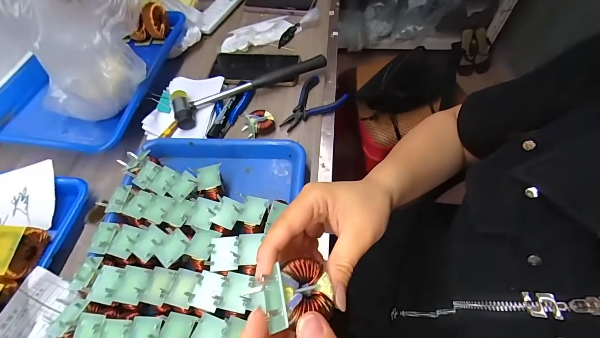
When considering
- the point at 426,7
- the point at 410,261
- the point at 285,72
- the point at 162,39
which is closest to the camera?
the point at 410,261

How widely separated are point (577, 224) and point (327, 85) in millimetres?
380

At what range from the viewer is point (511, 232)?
7.72 inches

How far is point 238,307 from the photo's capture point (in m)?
0.269

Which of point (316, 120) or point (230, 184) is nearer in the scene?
point (230, 184)

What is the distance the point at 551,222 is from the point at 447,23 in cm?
153.8

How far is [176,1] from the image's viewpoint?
52.2cm

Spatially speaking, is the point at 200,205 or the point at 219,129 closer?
the point at 200,205

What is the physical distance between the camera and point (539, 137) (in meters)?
0.208

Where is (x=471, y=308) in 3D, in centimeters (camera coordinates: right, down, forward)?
(13.2, 10.7, 20.9)

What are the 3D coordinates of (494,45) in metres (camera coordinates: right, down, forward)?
(0.976, -0.620, 1.360)

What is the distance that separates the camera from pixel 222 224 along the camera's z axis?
31.5cm

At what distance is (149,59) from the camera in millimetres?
507

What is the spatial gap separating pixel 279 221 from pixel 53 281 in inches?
10.80

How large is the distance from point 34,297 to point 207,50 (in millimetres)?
471

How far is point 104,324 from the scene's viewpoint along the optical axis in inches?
10.48

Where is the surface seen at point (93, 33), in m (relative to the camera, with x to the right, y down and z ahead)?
(-0.255, -0.168, 0.335)

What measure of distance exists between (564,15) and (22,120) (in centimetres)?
187.5

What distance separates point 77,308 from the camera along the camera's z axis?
0.892ft

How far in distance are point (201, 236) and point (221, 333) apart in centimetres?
10.3

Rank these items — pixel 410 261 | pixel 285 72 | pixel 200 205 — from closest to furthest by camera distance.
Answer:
pixel 200 205 → pixel 410 261 → pixel 285 72

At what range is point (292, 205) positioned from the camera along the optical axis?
0.633ft

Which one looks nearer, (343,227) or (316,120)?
(343,227)
